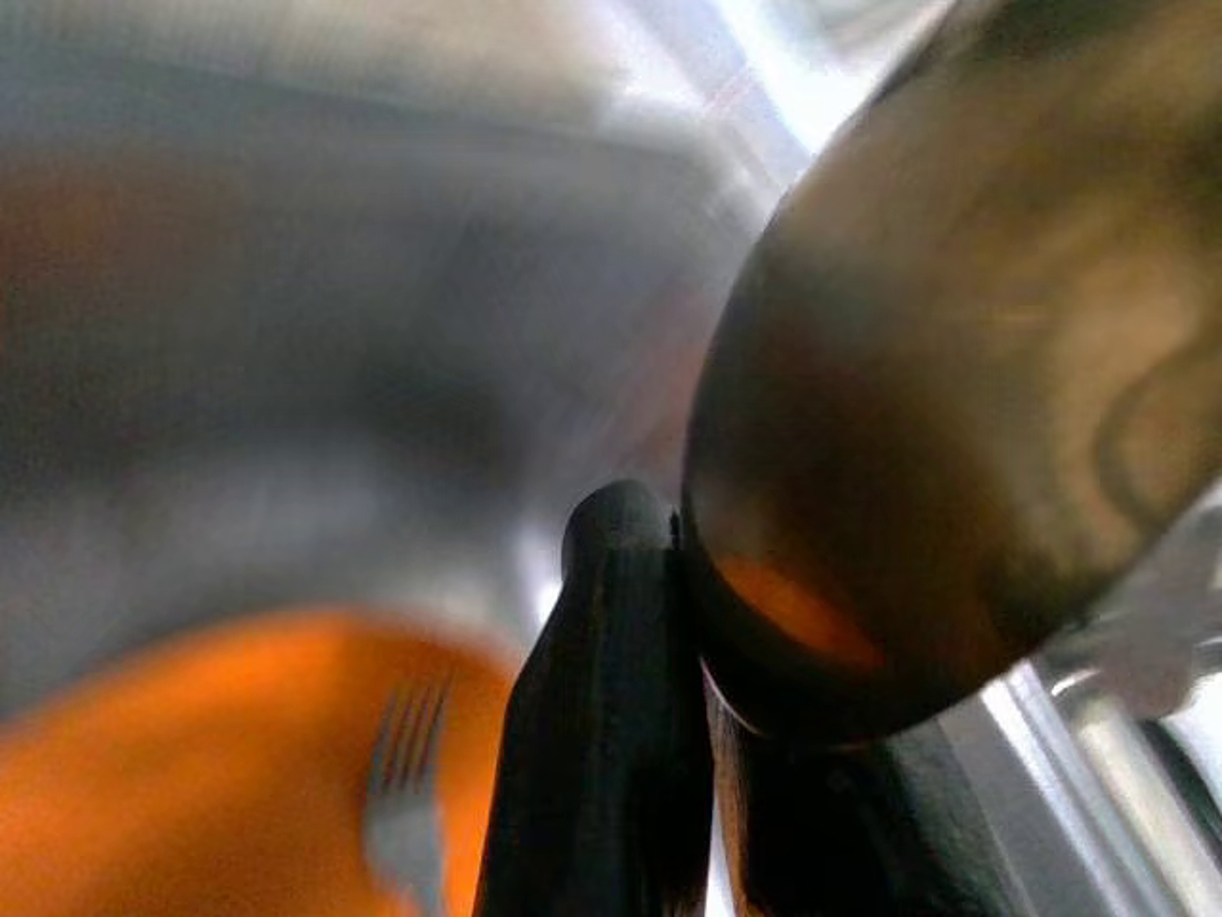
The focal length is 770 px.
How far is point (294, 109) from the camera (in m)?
0.166
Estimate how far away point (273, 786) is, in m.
0.204
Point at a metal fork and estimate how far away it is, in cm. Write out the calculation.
Pixel: (401, 807)
Edges: (368, 794), (434, 796)
Apparent size = √((434 - 368)² + (796 - 794)²) = 66 px
Actual size ≈ 1.9 cm
Distance from the camera = focal length × actual size / apparent size = 770 × 1.9 / 66 = 22.2 cm
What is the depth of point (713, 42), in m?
0.365
